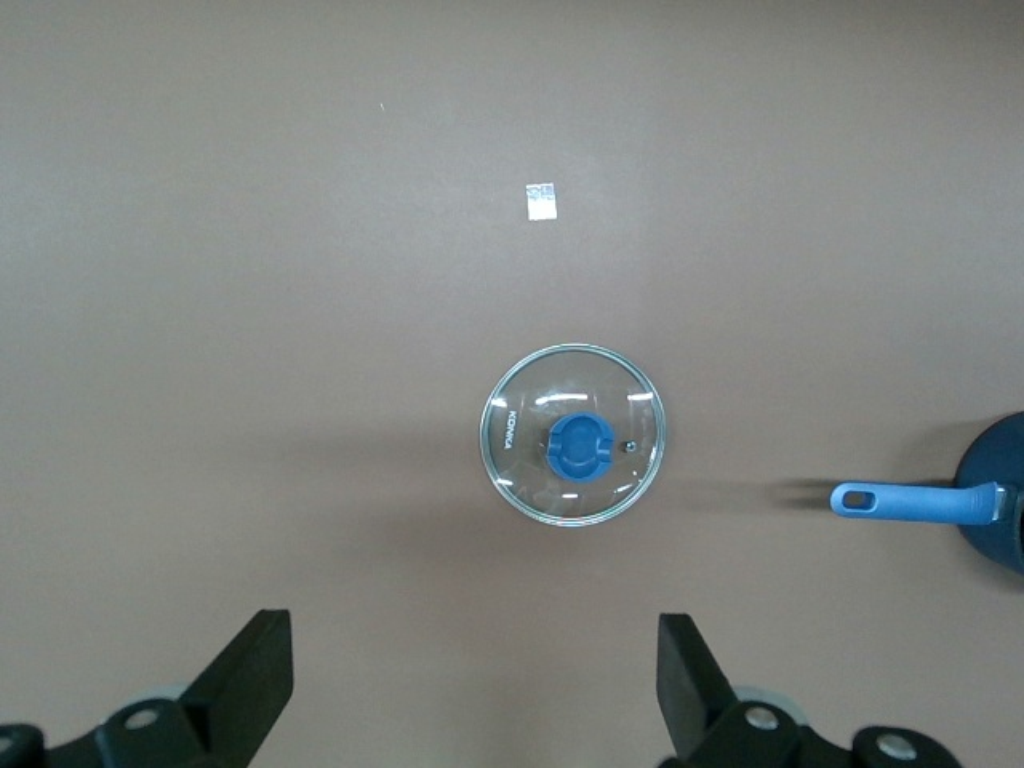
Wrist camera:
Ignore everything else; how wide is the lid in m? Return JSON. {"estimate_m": 0.171}
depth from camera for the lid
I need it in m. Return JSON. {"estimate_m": 0.536}
